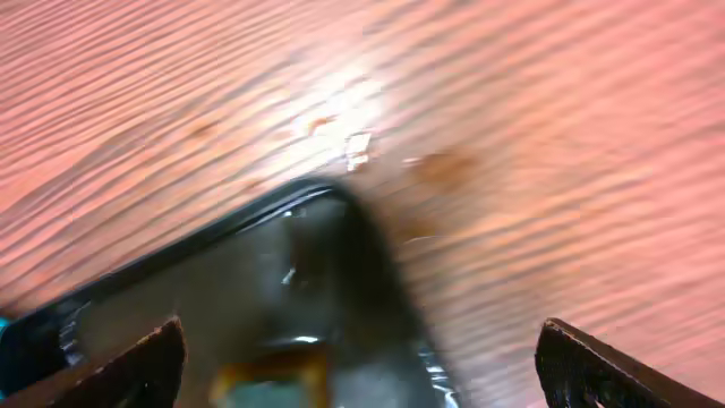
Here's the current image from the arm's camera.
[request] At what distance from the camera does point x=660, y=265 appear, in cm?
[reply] Depth: 18.9 cm.
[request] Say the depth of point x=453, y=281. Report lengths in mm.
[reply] That's 193 mm.
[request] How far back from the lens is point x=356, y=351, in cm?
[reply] The camera is 19.6 cm from point x=356, y=351.
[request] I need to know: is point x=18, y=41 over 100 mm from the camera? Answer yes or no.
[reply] yes
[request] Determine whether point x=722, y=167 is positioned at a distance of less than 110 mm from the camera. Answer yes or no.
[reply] no
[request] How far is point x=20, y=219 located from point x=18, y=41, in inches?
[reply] It's about 3.7 in.
